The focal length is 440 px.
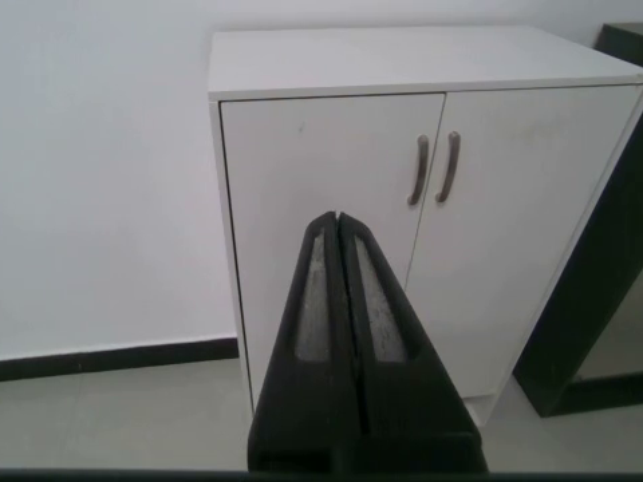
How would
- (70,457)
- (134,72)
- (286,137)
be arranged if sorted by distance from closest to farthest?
(286,137) → (134,72) → (70,457)

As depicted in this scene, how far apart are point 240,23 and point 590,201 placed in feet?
1.775

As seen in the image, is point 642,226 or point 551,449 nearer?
point 642,226

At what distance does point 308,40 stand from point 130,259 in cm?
52.9

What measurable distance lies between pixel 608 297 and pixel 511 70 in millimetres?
470

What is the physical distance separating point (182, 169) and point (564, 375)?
823 millimetres

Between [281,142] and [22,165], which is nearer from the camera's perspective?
[281,142]

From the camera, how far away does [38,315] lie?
2.888 feet

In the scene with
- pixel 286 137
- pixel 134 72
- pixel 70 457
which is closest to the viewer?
pixel 286 137

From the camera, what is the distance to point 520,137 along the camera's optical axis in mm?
516

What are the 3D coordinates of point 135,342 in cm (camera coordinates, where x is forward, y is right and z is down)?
(97.0, -41.9, 22.8)

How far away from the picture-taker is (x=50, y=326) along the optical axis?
903 mm

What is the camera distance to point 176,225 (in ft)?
2.660

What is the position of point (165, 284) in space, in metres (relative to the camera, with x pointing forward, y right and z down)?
(0.890, -0.322, 0.090)

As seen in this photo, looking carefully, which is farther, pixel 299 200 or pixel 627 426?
pixel 627 426

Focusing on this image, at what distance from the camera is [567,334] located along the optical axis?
855mm

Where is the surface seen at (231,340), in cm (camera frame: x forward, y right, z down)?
(101.2, -21.1, 23.2)

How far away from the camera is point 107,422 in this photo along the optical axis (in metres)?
0.916

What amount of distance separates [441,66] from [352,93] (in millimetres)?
126

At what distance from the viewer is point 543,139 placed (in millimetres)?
524

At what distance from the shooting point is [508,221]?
1.944ft

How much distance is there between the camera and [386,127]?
473mm

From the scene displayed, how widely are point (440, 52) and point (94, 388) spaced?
96.6cm
